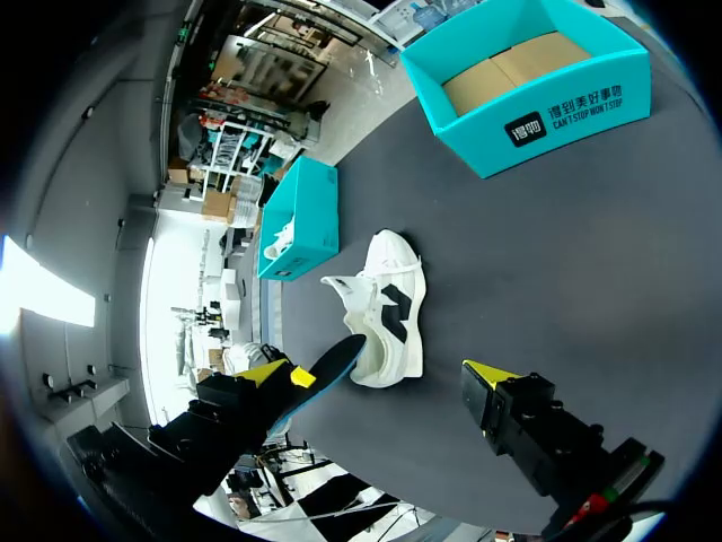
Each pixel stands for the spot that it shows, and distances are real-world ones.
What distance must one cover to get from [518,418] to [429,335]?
35.6 cm

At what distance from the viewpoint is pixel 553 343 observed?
0.802 feet

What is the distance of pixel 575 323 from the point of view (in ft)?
0.733

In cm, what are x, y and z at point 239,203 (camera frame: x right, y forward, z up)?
(-167.6, 245.4, 90.8)

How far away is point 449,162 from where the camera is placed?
39.8cm

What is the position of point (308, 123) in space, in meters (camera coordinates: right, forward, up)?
(-0.978, 2.782, 2.216)

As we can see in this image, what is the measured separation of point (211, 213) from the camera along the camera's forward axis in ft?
7.253

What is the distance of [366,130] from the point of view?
2.022 meters

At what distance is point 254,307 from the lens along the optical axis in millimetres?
1410

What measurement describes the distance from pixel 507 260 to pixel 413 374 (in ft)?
0.820

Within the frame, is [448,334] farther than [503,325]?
Yes

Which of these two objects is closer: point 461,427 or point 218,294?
point 461,427

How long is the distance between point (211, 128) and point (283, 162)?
1458 mm

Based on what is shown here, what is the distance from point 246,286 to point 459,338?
5.736 ft

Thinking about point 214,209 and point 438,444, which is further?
point 214,209

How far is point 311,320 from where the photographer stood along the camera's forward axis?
0.737m

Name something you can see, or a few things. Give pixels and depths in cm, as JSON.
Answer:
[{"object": "shoe", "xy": [389, 306], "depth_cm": 39.0}]

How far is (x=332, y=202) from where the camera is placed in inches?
26.18
